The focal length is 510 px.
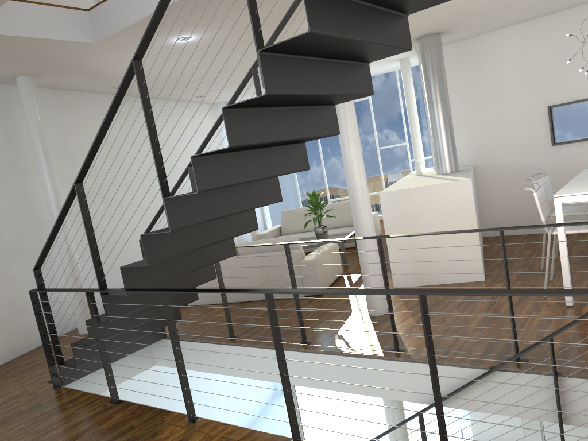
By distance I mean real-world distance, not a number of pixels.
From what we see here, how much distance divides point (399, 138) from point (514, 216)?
328 centimetres

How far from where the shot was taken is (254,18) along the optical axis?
1961mm

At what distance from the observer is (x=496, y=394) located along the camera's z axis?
2668 mm

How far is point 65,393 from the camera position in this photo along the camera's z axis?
339 centimetres

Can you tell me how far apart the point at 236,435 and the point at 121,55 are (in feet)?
11.3

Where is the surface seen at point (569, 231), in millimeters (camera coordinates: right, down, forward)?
(1830, -18, 3383)

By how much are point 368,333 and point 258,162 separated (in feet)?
4.86

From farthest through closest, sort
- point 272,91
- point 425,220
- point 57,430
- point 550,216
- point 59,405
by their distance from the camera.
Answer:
1. point 425,220
2. point 550,216
3. point 59,405
4. point 57,430
5. point 272,91

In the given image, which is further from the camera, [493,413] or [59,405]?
[59,405]

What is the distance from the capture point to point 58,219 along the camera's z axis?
3.09 m

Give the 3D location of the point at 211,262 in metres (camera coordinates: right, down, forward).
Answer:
(-0.55, 0.19, 3.36)

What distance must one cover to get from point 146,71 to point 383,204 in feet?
9.19

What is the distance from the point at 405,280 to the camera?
14.4ft

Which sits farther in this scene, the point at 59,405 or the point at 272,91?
the point at 59,405

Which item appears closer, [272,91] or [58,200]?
[272,91]

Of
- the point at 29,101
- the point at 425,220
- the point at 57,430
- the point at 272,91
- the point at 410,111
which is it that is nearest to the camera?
the point at 272,91

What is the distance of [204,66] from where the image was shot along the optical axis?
5.44 m

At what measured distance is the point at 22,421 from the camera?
10.00 feet

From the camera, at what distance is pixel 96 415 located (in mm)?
2942

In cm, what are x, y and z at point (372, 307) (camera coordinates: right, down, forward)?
(58, 55, 379)

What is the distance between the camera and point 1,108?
15.1 ft

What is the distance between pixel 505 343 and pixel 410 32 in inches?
120

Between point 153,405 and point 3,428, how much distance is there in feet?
10.2
